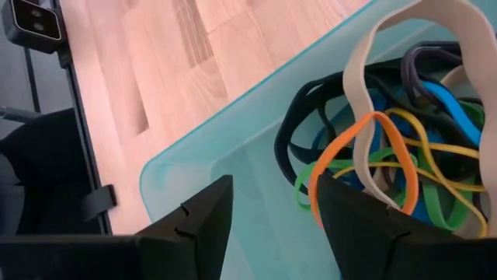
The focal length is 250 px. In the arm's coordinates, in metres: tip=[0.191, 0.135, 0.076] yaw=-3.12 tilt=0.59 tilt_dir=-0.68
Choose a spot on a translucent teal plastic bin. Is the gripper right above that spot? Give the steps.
Translucent teal plastic bin: at (278, 246)
Where the gripper would land: (319, 168)
Gap right in the image ≈ -0.031 m
Gap up in the image ≈ -0.061 m
Image right, in the arm's axes = (cos(yaw), sin(yaw)) = (cos(-3.12), sin(-3.12)) = (-1.000, -0.022)
Image up, in the arm's axes = (-sin(yaw), cos(yaw)) = (0.022, -1.000)
Move = gap right × image right + gap up × image up = -0.031 × (-1.000, -0.022) + (-0.061) × (0.022, -1.000) = (0.030, 0.062) m
Target = tip + move = (0.191, 0.135) + (0.030, 0.062) = (0.221, 0.197) m
Distance to move = √(0.030² + 0.062²) = 0.069 m
Lined up (within 0.02 m)? 0.069 ≥ 0.02, so no
